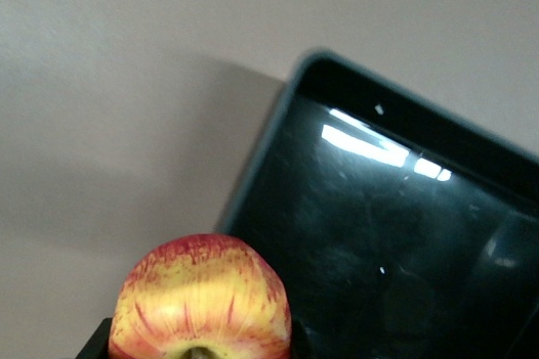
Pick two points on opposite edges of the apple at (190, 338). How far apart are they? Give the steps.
True size ≈ 5.9 cm
Edge pixels: (110, 338), (290, 338)
Size in pixels = 290 - 110 = 180 px
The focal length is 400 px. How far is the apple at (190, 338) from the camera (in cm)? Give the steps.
Distance from the camera = focal length × true size / size in pixels = 400 × 5.9 / 180 = 13.1 cm
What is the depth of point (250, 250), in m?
0.154
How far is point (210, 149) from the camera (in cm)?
32.2
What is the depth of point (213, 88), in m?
0.312
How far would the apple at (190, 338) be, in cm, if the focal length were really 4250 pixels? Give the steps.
Distance from the camera = focal length × true size / size in pixels = 4250 × 5.9 / 180 = 139.3 cm
